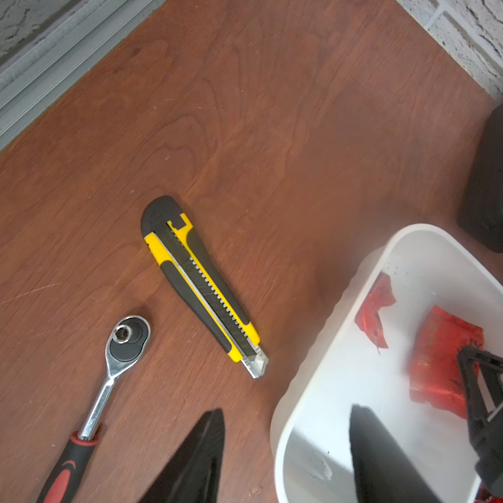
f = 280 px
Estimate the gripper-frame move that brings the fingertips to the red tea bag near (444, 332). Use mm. It's 155 mm right, 103 mm down and 157 mm forward.
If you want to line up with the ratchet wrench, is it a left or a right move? I'd say left.
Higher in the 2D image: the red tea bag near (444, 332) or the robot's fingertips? The red tea bag near (444, 332) is higher in the 2D image.
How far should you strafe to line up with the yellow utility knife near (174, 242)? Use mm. Roughly 97 mm left.
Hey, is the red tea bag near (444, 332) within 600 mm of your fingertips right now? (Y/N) Y
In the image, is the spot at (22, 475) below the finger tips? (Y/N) Y.
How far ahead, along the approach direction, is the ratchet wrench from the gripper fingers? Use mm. Something like 89 mm.
